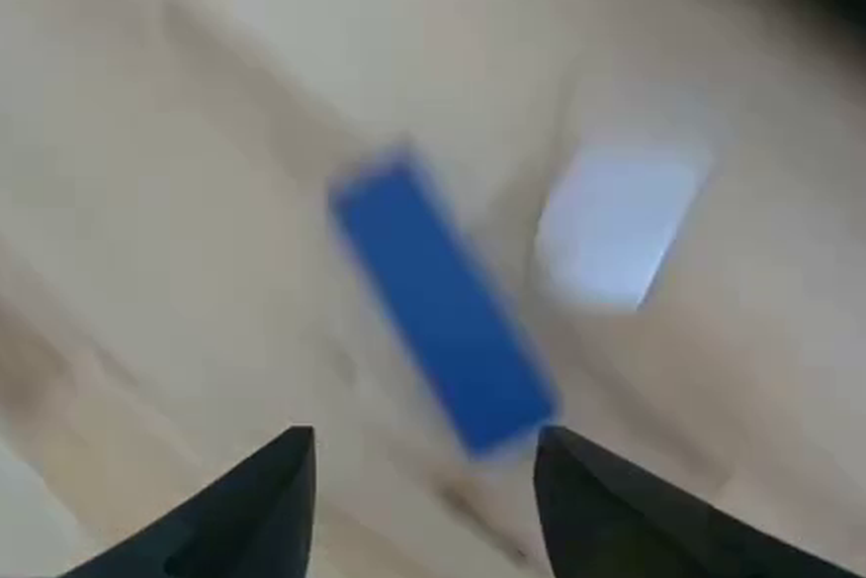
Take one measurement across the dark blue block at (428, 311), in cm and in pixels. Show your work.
Actual size ≈ 2.5 cm
Edges: (396, 330), (487, 278)
Apparent size = √((487 − 396)² + (330 − 278)²) = 105 px
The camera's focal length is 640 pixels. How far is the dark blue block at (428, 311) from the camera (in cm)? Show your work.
Depth = focal length × actual size ÷ apparent size = 640 × 2.5 ÷ 105 = 15.2 cm
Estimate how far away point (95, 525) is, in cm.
17.5
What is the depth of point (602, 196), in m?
0.141
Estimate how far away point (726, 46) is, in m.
0.151
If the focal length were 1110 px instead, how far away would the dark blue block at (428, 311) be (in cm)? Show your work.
Depth = focal length × actual size ÷ apparent size = 1110 × 2.5 ÷ 105 = 26.4 cm
